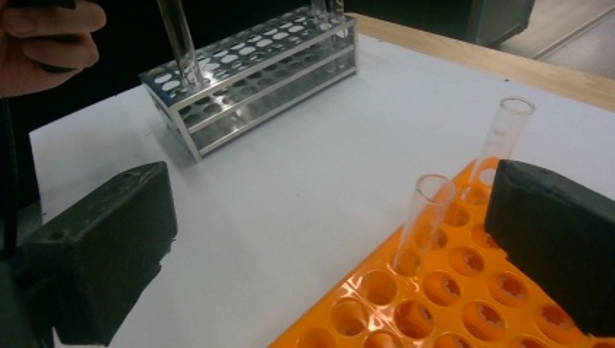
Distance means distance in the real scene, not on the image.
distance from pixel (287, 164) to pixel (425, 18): 58.1 in
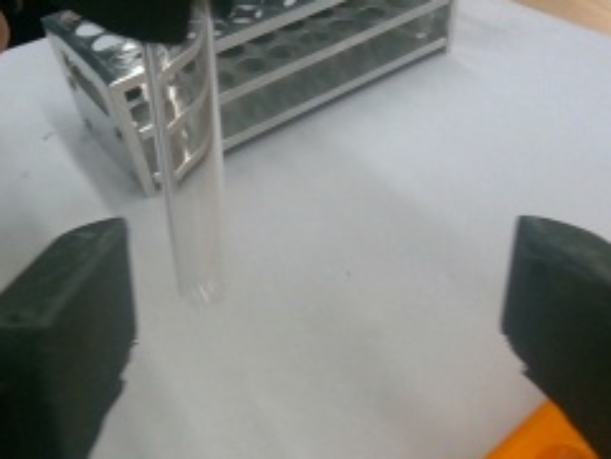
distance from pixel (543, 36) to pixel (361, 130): 6.8 in
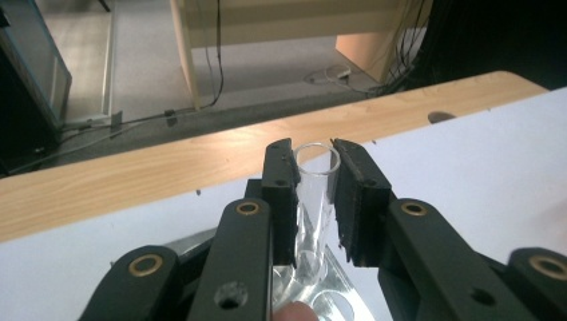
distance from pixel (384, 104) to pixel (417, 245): 16.1 in
